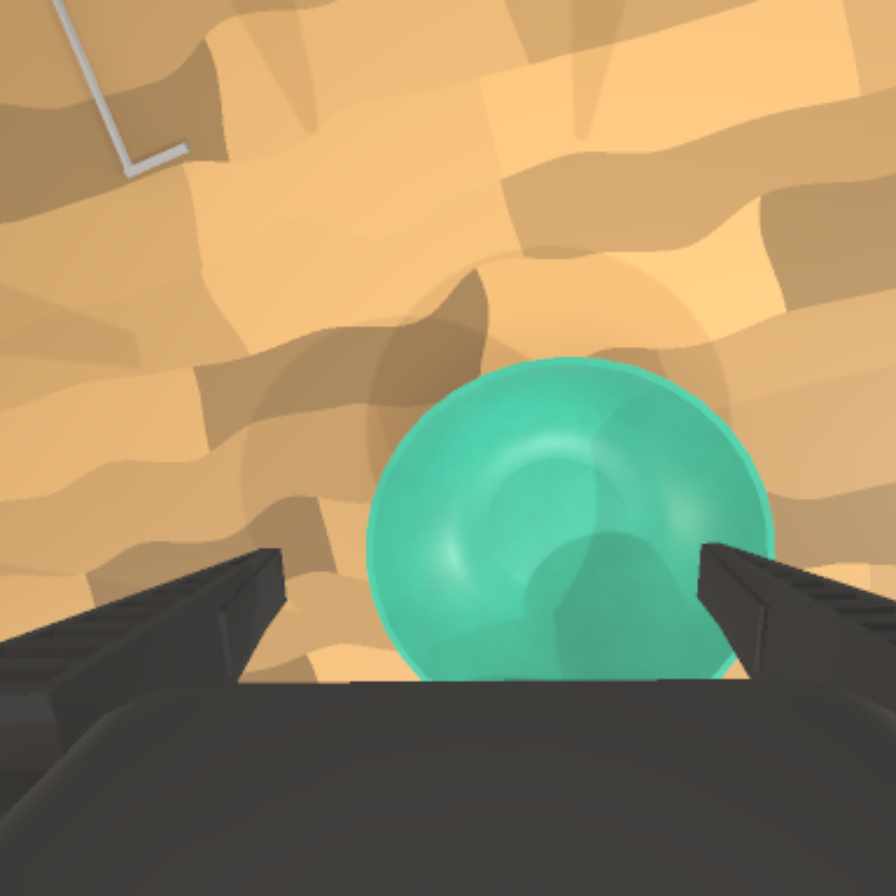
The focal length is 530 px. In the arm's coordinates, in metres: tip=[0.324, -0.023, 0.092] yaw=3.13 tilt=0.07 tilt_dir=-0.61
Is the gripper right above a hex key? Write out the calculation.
Hex key: pixel (103, 106)
Spot straight below the gripper: (504, 455)
Gap right in the image ≈ -0.175 m
Gap up in the image ≈ 0.159 m
Image right, in the arm's axes = (cos(yaw), sin(yaw)) = (cos(3.13), sin(3.13)) = (-1.000, 0.012)
Image up, in the arm's axes = (-sin(yaw), cos(yaw)) = (-0.012, -1.000)
Move = gap right × image right + gap up × image up = -0.175 × (-1.000, 0.012) + 0.159 × (-0.012, -1.000) = (0.173, -0.161) m
Target = tip + move = (0.324, -0.023) + (0.173, -0.161) = (0.497, -0.184) m
Distance to move = √(0.173² + (-0.161)²) = 0.236 m
Lined up (within 0.02 m)? 0.236 ≥ 0.02, so no
